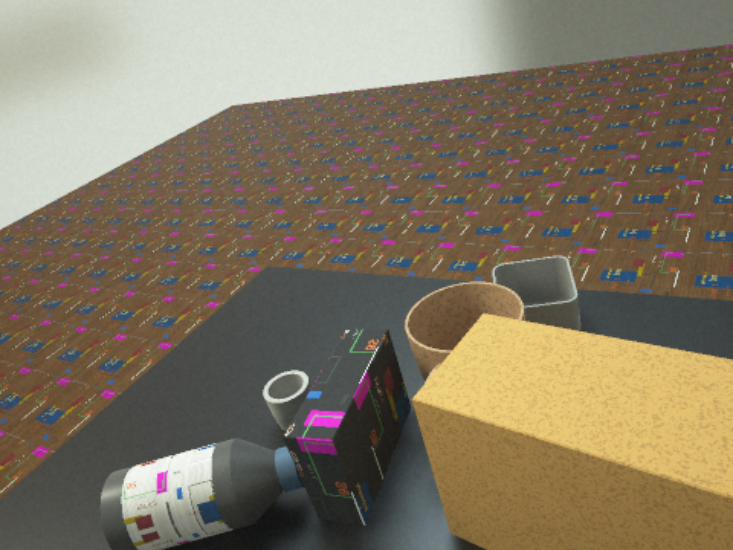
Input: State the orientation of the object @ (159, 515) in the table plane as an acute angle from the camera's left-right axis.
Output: approximately 6 degrees
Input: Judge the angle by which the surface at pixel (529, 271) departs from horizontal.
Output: approximately 90 degrees
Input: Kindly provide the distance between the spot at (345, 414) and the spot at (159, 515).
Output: approximately 14.3 cm
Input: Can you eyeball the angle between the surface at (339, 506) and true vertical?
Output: approximately 0 degrees
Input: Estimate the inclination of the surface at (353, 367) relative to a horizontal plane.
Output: approximately 0 degrees
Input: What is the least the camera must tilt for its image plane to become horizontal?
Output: approximately 61 degrees
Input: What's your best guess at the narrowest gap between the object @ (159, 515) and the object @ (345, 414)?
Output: approximately 0.8 cm
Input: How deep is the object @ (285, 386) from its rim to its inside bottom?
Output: approximately 3.0 cm
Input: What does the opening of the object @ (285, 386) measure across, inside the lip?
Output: approximately 3.1 cm
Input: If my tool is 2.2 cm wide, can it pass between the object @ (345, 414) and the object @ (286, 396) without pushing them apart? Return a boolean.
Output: true
